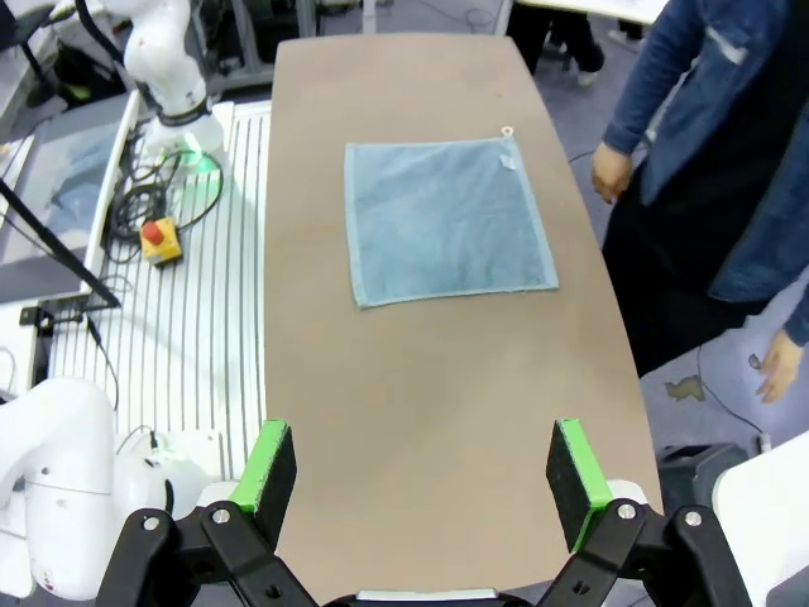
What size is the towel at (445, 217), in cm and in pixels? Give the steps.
Real span ≈ 34.9 cm
Edges: (346, 227), (536, 208)
Span in the image = √((536 − 346)² + (227 − 208)²) = 191 px
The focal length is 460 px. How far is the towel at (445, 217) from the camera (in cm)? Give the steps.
Distance from the camera = focal length × real span ÷ span in the image = 460 × 34.9 ÷ 191 = 84.1 cm
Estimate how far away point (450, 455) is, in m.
0.638
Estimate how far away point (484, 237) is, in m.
0.780
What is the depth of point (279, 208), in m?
0.779
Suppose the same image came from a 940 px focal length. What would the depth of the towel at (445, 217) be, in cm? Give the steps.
Distance from the camera = focal length × real span ÷ span in the image = 940 × 34.9 ÷ 191 = 171.8 cm
